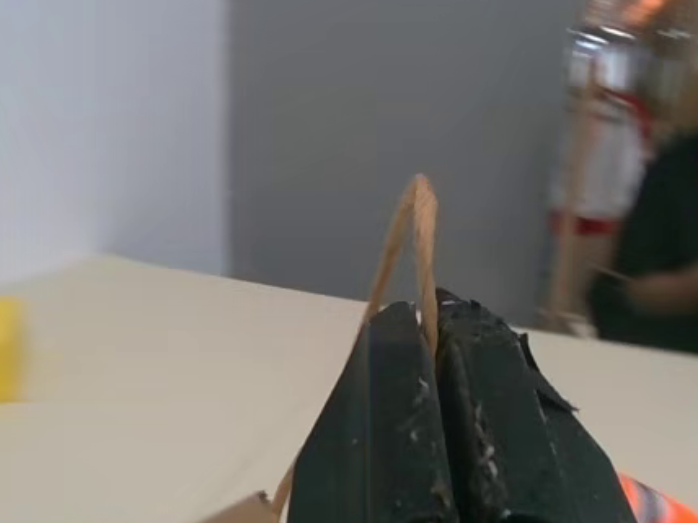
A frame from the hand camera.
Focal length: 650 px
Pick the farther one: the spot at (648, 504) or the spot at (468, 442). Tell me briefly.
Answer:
I'd go with the spot at (648, 504).
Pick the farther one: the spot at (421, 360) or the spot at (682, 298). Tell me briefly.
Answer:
I'd go with the spot at (682, 298).
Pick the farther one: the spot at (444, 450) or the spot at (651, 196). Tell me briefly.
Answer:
I'd go with the spot at (651, 196).
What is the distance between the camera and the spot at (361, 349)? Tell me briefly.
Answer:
Approximately 7.8 cm.
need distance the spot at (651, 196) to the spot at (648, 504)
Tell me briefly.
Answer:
Straight line: 73.6 cm.
